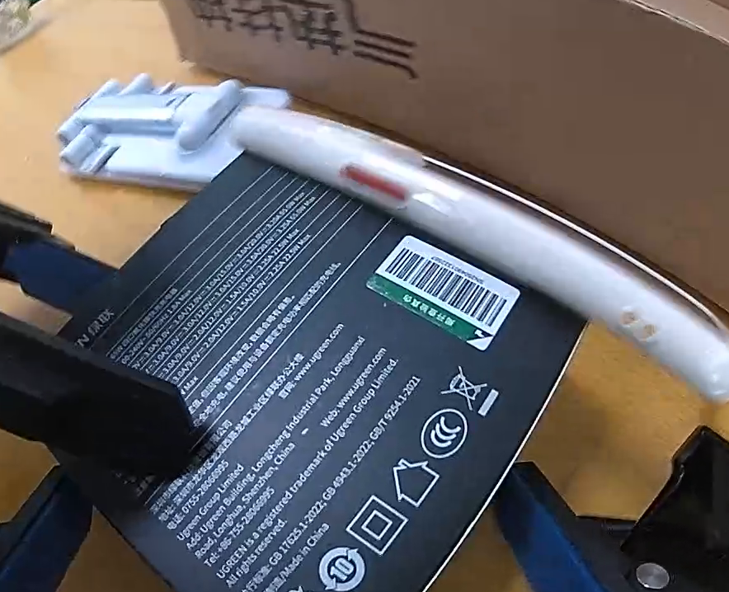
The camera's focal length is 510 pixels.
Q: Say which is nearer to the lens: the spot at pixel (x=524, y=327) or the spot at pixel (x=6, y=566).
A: spot at pixel (x=6, y=566)
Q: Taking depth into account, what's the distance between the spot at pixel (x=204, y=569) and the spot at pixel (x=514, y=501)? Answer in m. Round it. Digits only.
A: 0.07
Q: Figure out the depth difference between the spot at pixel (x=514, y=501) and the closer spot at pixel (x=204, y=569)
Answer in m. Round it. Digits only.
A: 0.02
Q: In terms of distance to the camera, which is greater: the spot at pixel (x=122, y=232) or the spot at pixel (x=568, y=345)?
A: spot at pixel (x=122, y=232)
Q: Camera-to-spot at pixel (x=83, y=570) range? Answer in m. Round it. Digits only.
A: 0.12
